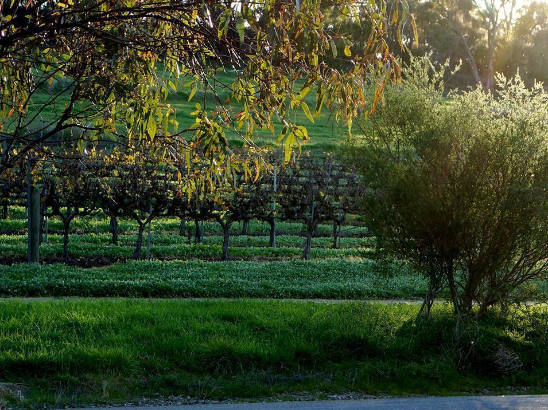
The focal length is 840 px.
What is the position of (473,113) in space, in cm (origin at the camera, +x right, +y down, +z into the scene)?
(244, -112, 1013)

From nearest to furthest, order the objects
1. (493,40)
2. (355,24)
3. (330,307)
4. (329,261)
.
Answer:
(355,24) → (330,307) → (329,261) → (493,40)

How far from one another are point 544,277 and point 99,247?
9.32 metres

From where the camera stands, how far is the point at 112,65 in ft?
16.5

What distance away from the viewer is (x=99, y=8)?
4.41m

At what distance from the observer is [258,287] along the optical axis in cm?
1320

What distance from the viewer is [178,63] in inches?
206

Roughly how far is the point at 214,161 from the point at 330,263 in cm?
1103

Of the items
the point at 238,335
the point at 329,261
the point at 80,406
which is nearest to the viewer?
the point at 80,406

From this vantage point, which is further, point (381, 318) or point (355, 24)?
point (381, 318)

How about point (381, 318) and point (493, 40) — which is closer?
point (381, 318)

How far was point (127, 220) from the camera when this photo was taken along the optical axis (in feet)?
74.2

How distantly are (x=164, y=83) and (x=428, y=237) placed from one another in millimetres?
5476

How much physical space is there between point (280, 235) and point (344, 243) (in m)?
2.11

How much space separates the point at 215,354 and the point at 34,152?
10.8 ft

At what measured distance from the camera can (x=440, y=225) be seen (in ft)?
33.6

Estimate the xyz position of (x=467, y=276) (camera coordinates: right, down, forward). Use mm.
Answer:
(2444, 894, 10607)

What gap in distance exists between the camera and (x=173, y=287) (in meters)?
12.7

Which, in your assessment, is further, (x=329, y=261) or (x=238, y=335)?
(x=329, y=261)

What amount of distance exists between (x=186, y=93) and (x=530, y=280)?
6.71 m

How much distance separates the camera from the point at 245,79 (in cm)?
467

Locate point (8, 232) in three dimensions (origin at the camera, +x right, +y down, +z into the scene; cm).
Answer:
(-592, 60, 1893)

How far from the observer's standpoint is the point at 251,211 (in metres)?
18.3
